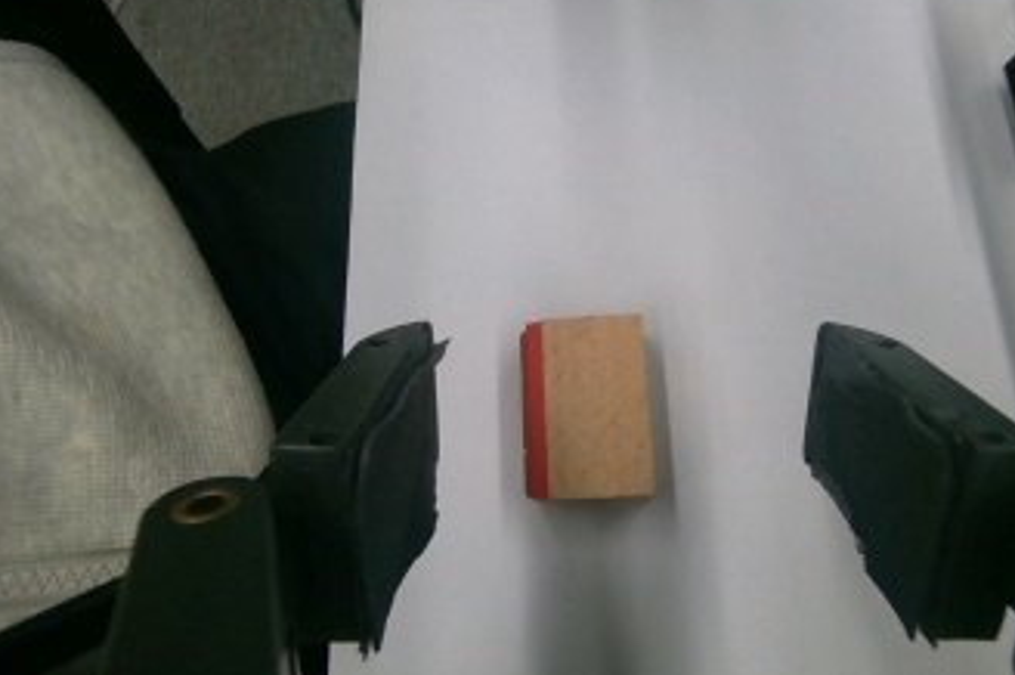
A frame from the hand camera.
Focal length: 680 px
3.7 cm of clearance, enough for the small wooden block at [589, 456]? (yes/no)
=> yes
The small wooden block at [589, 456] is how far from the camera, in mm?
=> 127
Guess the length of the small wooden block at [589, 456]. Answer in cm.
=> 3.4
